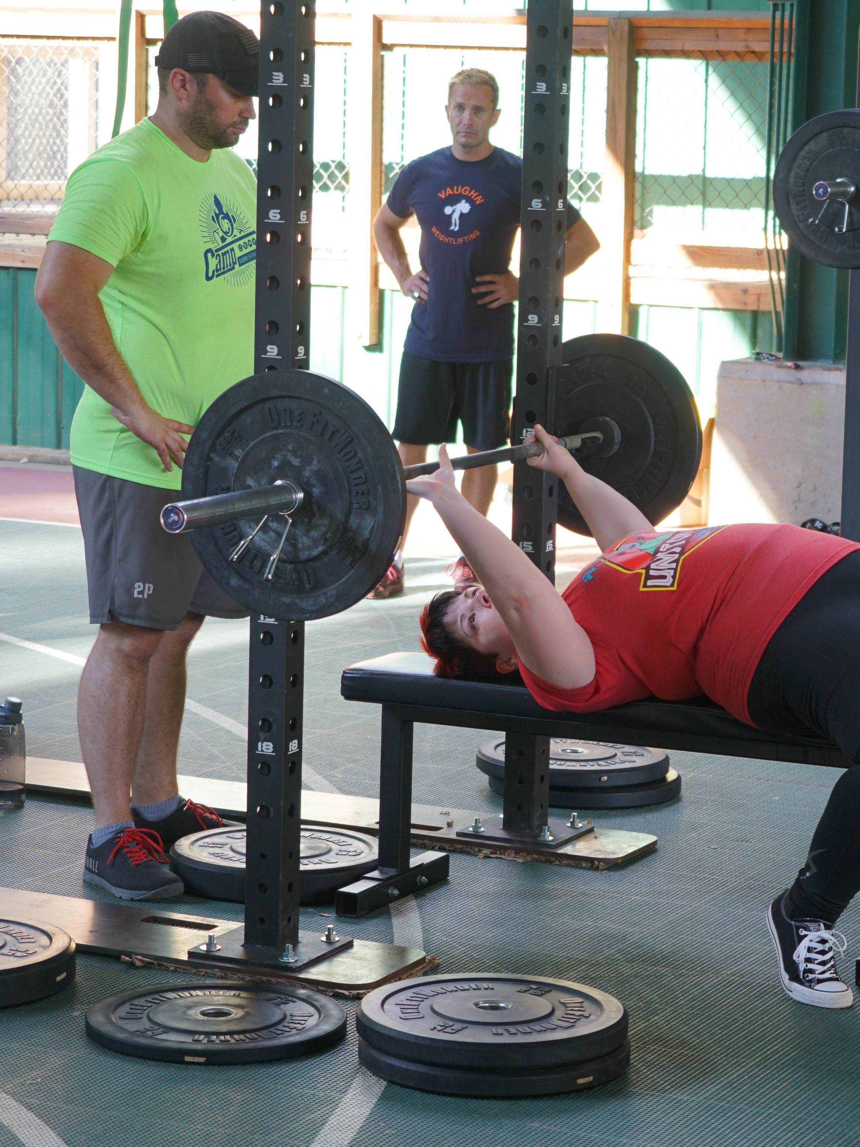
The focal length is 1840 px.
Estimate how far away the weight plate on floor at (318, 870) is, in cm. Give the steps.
Edge pixels: (171, 862), (376, 865)
True size: about 35.9 cm
Size in pixels = sqrt((376 - 171)^2 + (865 - 862)^2) = 205 px
Depth = focal length * true size / size in pixels = 1840 * 35.9 / 205 = 322.2 cm
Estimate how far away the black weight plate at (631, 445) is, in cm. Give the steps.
Edge pixels: (651, 346), (652, 523)
True size: about 34.0 cm
Size in pixels = sqrt((652 - 651)^2 + (523 - 346)^2) = 177 px
Depth = focal length * true size / size in pixels = 1840 * 34.0 / 177 = 353.4 cm
